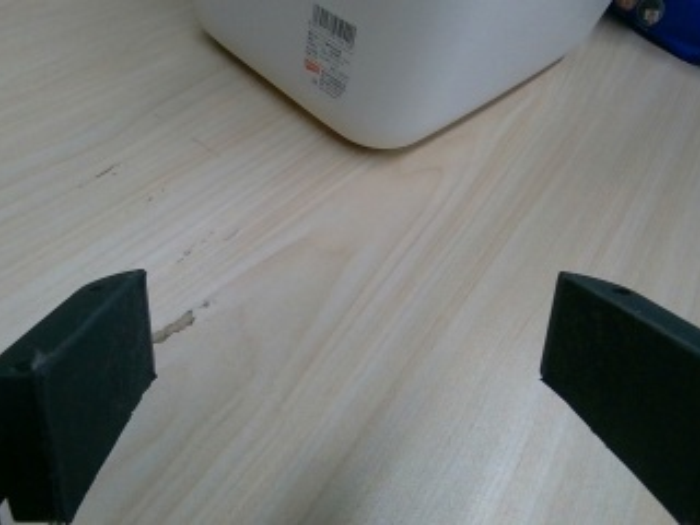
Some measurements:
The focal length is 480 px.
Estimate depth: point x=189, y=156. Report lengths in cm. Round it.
About 22 centimetres
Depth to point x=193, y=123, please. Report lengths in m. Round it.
About 0.23 metres
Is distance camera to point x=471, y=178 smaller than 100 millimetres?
No
